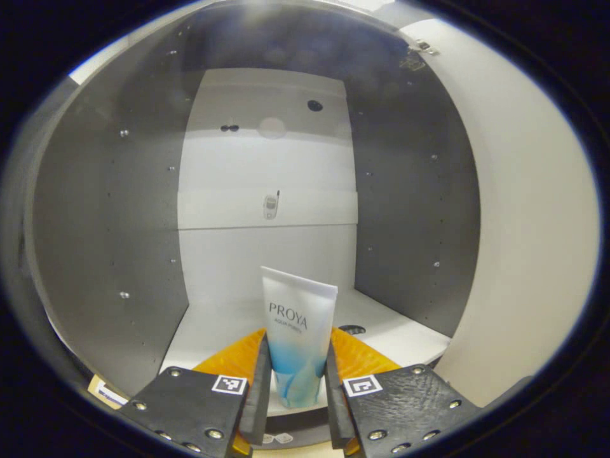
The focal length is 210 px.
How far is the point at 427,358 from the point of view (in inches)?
6.62

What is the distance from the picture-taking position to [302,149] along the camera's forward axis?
406 mm

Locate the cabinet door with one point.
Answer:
(526, 210)

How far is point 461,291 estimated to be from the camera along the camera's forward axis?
0.622 feet

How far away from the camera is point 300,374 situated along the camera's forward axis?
9.4 cm

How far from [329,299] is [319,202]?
0.338m

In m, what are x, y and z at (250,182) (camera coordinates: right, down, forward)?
(-0.103, -0.102, 0.370)

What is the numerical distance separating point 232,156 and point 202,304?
0.339 meters

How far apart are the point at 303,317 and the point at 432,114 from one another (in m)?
0.327

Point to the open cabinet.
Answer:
(107, 210)

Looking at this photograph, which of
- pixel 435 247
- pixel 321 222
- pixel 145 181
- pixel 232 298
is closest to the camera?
pixel 145 181

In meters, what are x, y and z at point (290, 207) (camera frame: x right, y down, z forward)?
(-0.028, -0.049, 0.397)

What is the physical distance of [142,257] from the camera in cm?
17.4

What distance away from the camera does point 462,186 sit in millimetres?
191

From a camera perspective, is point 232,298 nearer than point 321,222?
Yes

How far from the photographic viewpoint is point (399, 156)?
0.989 ft

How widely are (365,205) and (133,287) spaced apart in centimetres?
42.3

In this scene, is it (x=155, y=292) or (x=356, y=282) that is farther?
(x=356, y=282)

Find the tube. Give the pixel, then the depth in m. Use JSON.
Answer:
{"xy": [297, 337], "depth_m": 0.098}

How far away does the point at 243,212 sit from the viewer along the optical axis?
14.40 inches

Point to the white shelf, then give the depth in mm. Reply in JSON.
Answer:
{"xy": [393, 331], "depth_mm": 254}
